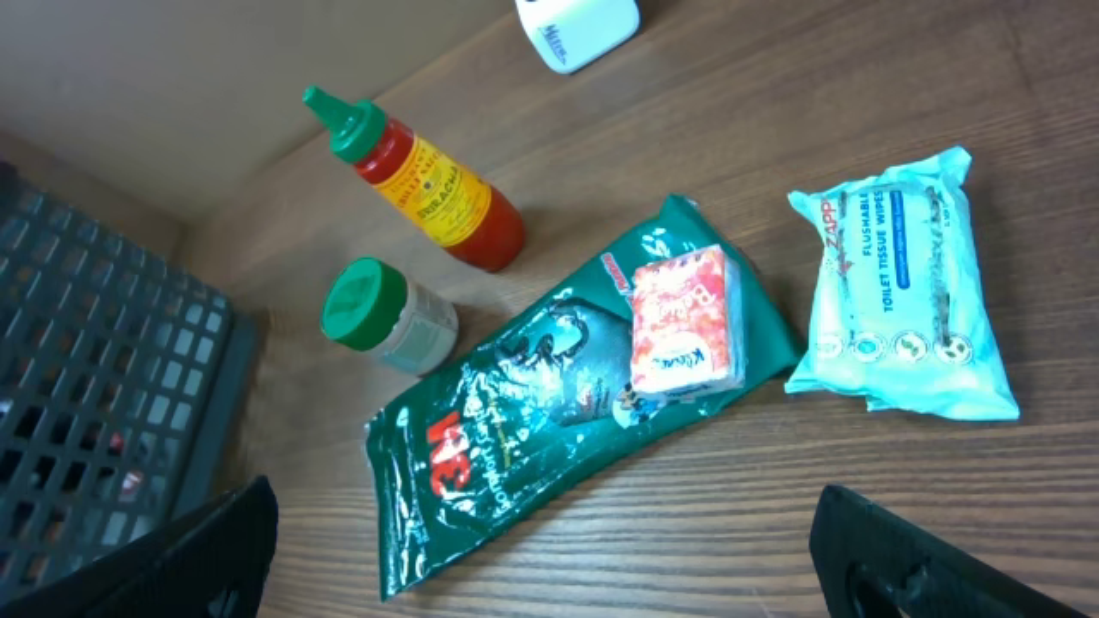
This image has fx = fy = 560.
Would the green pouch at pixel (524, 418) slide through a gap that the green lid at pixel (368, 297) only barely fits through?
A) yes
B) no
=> B
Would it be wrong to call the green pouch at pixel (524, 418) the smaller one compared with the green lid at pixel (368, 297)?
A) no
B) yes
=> B
